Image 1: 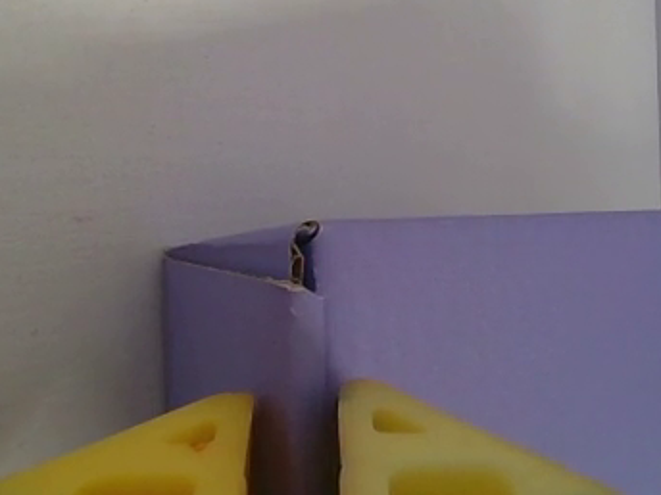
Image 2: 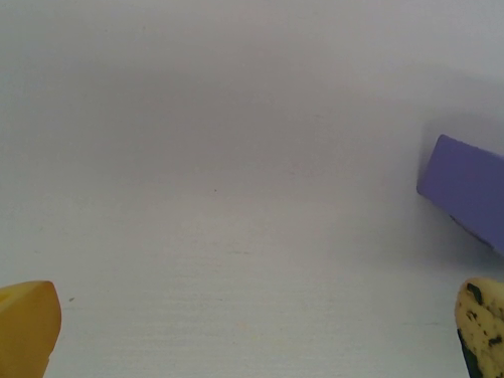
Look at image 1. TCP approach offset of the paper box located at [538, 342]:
1.7 centimetres.
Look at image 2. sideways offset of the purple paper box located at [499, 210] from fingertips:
Right by 11.4 centimetres.
